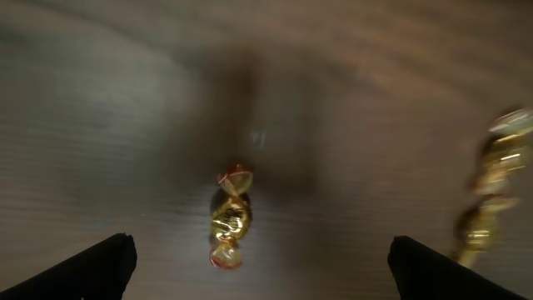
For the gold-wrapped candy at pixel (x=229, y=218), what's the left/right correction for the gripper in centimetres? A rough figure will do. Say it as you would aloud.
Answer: Two centimetres to the left.
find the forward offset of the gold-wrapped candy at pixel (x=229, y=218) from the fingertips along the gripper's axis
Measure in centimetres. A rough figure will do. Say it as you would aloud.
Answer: Four centimetres.
